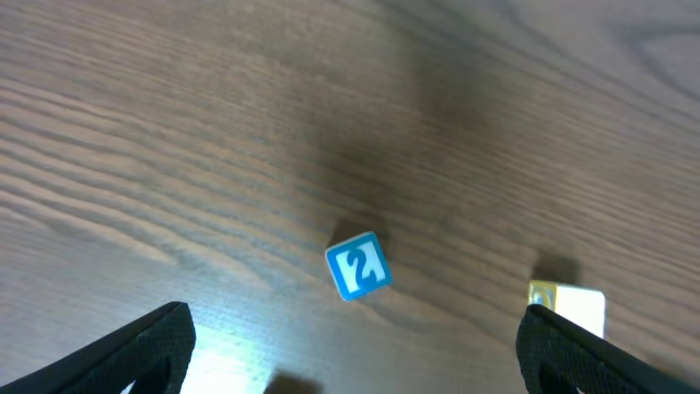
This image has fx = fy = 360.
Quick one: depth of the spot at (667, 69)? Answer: The distance between the camera and the spot at (667, 69) comes out to 27.1 cm.
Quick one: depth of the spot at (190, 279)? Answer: The distance between the camera and the spot at (190, 279) comes out to 21.5 cm.
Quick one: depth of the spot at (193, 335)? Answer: The distance between the camera and the spot at (193, 335) comes out to 9.8 cm.
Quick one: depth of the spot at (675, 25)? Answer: The distance between the camera and the spot at (675, 25) comes out to 27.6 cm.
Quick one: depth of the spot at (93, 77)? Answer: The distance between the camera and the spot at (93, 77) comes out to 22.2 cm.
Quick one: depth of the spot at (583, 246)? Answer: The distance between the camera and the spot at (583, 246) comes out to 24.6 cm.
